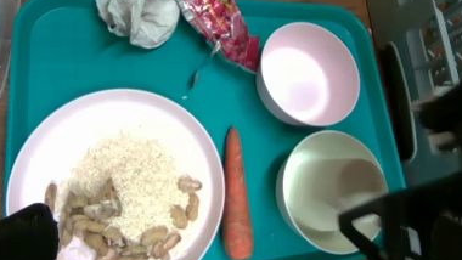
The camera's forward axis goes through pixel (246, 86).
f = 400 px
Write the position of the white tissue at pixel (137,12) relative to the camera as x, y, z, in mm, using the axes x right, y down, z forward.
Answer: (-102, -69, 373)
